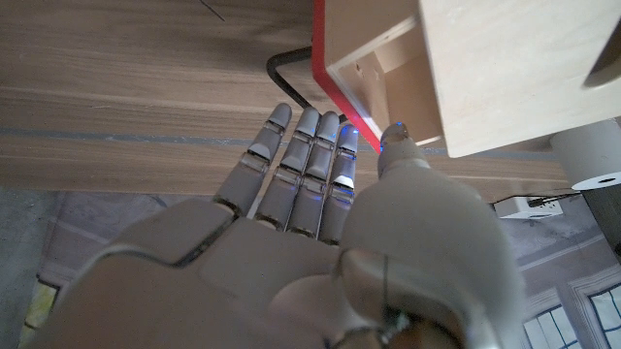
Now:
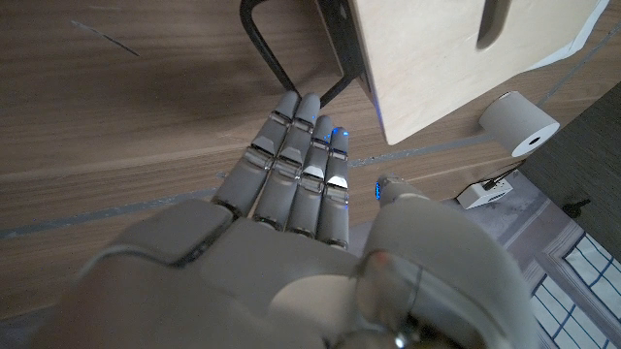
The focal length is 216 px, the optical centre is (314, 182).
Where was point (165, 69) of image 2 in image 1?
[244, 36]
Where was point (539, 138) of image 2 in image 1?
[614, 179]
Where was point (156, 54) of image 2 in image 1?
[239, 22]
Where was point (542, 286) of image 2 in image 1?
[550, 314]
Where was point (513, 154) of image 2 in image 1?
[574, 187]
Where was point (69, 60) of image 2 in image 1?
[169, 17]
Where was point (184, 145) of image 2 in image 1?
[246, 102]
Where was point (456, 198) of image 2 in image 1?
[493, 204]
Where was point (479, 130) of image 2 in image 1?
[546, 148]
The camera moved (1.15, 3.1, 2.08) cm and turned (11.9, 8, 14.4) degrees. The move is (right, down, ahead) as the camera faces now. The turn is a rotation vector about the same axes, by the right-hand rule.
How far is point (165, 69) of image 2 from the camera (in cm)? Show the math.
Match in image 1: (244, 36)
Lens distortion: small, but non-square pixels can throw off triangulation
Depth ≈ 19.0 cm
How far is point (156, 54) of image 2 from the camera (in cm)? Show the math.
Match in image 1: (239, 22)
Lens distortion: small, but non-square pixels can throw off triangulation
Depth ≈ 18.0 cm
